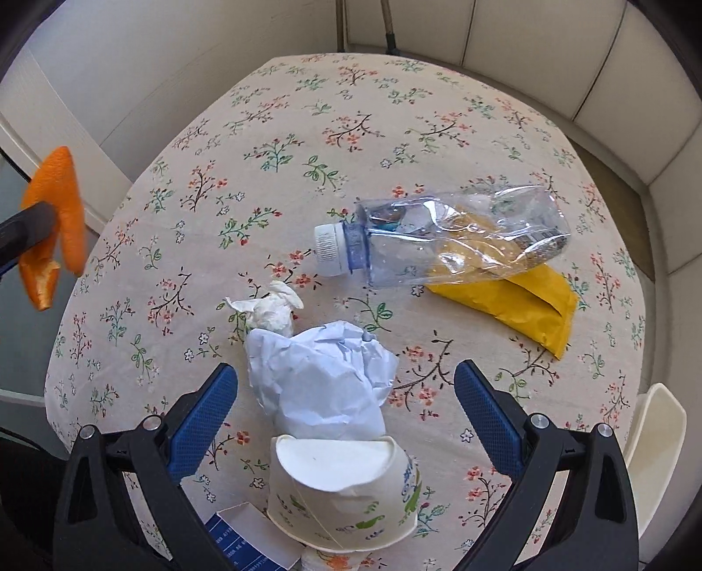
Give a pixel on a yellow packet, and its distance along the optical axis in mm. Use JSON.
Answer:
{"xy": [522, 308], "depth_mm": 158}

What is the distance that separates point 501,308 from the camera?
16.1cm

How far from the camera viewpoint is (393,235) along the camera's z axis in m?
0.150

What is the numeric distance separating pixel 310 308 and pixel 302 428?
8.7cm

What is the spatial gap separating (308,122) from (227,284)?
0.175 m

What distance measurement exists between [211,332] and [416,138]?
0.237 meters

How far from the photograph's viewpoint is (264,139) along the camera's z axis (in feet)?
0.751

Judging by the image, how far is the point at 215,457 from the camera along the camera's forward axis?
14.8cm

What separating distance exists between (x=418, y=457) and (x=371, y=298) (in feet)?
0.363

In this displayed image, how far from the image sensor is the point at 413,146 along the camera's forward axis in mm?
211

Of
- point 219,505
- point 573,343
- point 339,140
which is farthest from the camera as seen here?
point 339,140

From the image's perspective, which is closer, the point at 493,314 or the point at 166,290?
the point at 493,314

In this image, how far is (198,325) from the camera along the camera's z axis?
17.8 cm

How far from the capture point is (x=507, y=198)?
0.158 m

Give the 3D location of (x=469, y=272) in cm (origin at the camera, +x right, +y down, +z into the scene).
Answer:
(7.4, -1.1, 15.1)

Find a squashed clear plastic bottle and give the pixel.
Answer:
(439, 237)

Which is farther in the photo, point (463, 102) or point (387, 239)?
point (463, 102)

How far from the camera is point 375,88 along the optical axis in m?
0.239

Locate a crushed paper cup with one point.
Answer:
(347, 496)

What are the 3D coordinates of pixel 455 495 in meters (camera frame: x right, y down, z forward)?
(0.074, 0.138, 0.132)
